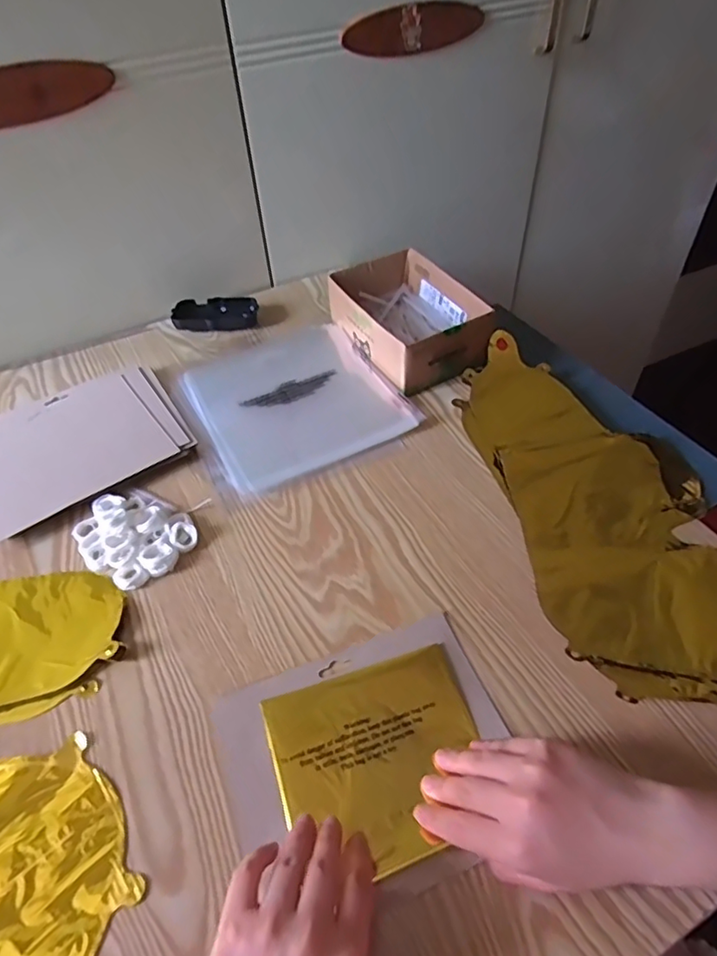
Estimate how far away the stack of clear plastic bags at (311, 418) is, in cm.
65.1
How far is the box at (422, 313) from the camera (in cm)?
69.3
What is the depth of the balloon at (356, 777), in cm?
39.8
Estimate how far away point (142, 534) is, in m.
0.507
